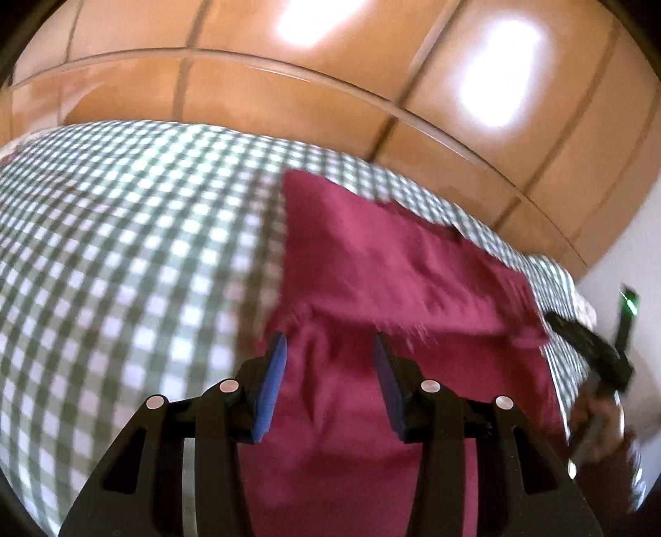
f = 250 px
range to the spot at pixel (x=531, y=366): 25.4 centimetres
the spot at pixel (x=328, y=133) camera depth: 41.2 centimetres
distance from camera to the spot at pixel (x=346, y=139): 42.1 centimetres
